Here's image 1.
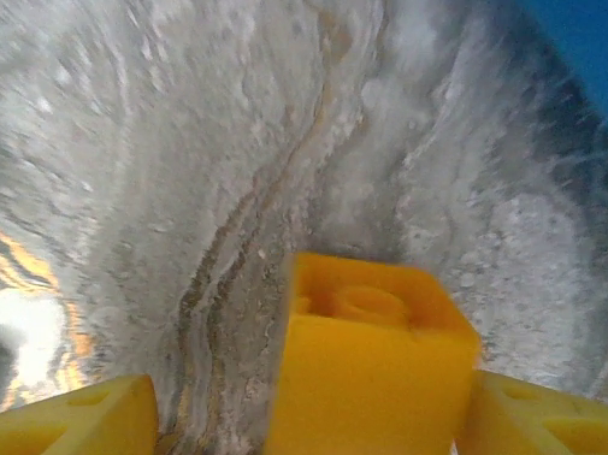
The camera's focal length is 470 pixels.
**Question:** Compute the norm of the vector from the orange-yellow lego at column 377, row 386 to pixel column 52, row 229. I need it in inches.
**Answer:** 2.8 inches.

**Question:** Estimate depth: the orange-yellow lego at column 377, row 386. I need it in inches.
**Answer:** 3.2 inches.

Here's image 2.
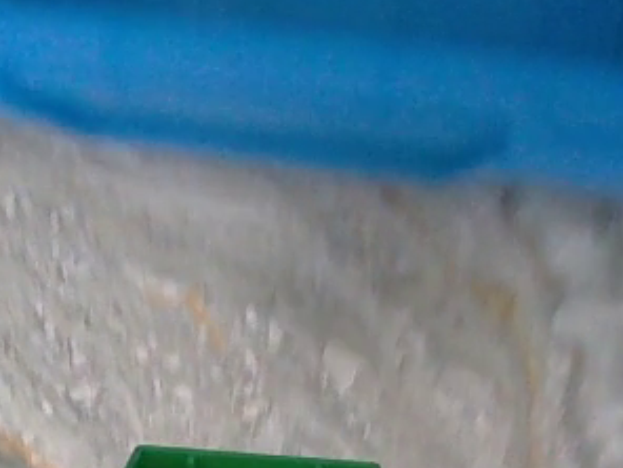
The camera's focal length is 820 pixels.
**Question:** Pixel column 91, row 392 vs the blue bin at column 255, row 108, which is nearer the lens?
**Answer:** The blue bin at column 255, row 108.

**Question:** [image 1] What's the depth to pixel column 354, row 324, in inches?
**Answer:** 3.1 inches.

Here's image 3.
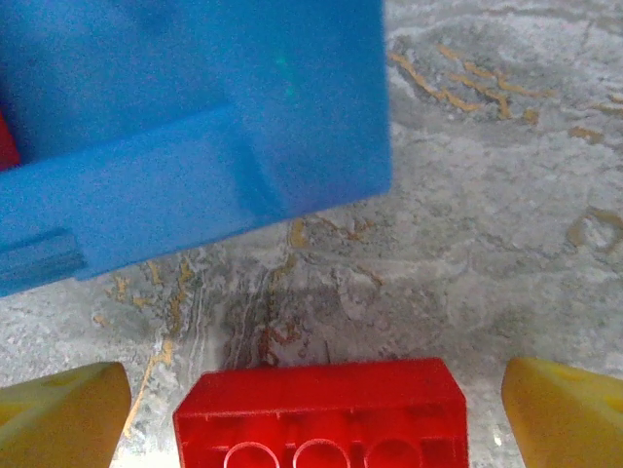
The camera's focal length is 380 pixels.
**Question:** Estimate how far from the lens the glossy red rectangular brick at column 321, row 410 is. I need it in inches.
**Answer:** 3.3 inches.

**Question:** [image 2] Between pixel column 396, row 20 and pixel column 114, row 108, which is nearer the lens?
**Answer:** Pixel column 114, row 108.

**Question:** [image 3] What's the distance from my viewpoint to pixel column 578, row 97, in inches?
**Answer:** 3.6 inches.

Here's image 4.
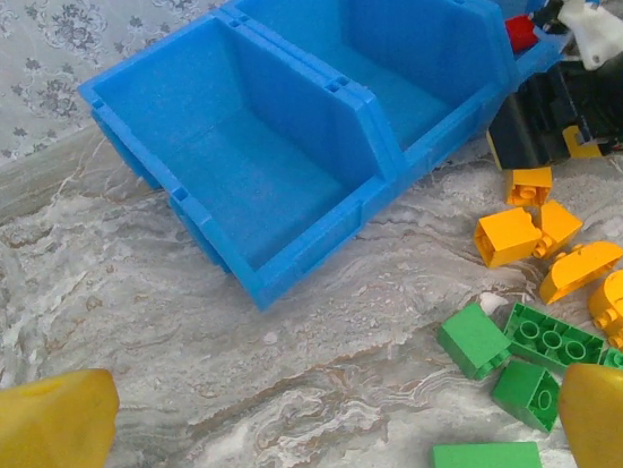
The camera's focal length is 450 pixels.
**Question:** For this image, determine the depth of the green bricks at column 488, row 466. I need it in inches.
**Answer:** 10.5 inches.

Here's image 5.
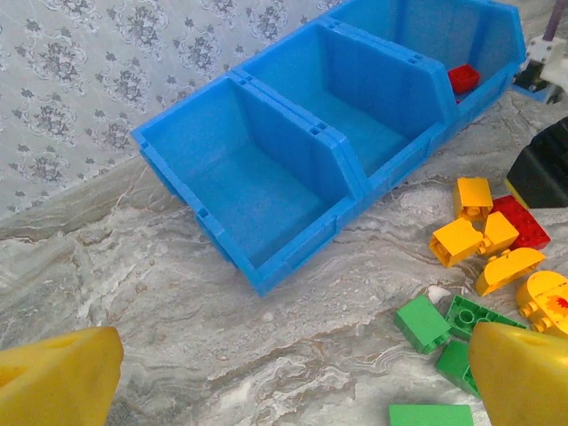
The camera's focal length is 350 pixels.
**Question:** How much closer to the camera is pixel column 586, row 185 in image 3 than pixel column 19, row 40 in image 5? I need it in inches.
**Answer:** 12.4 inches.

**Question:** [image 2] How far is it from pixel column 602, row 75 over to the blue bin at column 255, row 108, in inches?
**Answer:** 1.8 inches.

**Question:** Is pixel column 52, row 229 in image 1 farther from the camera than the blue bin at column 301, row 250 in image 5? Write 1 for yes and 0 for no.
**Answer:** 0

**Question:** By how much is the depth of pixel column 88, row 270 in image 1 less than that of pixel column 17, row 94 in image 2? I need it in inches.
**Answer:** 0.9 inches.

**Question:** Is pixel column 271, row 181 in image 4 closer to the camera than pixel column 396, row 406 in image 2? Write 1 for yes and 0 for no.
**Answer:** 0

